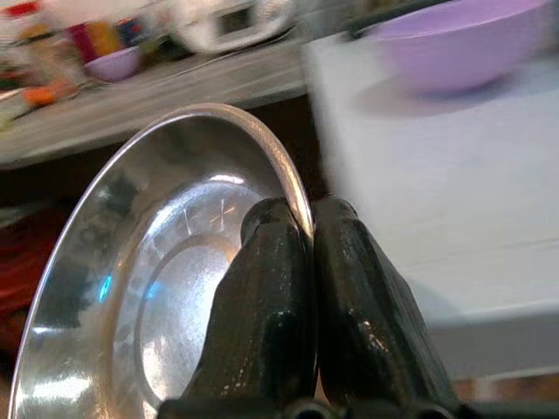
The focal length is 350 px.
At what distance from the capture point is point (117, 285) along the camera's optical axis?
0.588 feet

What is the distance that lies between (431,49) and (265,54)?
0.605 metres

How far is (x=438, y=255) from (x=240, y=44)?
785mm

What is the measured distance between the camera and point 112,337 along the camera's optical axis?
17.3cm

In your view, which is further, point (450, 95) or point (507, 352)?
point (450, 95)

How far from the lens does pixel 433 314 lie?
5.51 inches

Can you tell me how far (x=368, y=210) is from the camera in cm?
21.1

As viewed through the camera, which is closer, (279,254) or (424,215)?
(279,254)

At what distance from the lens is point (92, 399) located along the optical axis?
0.528 ft

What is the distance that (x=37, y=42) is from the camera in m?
0.949

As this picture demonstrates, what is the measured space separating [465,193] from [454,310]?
0.282ft

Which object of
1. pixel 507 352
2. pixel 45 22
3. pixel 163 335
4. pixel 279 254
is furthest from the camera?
pixel 45 22

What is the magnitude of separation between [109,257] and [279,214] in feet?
0.428

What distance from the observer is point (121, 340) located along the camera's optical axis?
0.171 m

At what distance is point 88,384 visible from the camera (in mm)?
164

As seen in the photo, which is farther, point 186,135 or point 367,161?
point 367,161

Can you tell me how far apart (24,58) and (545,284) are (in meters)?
1.204

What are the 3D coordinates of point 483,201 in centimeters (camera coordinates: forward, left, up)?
(19.0, -11.0, 0.2)

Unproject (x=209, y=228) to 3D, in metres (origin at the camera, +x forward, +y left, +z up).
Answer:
(0.158, 0.031, -0.011)

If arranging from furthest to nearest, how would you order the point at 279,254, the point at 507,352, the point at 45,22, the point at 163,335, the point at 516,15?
1. the point at 45,22
2. the point at 516,15
3. the point at 163,335
4. the point at 507,352
5. the point at 279,254

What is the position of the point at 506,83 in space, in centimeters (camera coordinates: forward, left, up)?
(30.0, -19.3, 10.3)

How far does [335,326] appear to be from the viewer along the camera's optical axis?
6.1 centimetres

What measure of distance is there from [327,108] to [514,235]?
271 millimetres
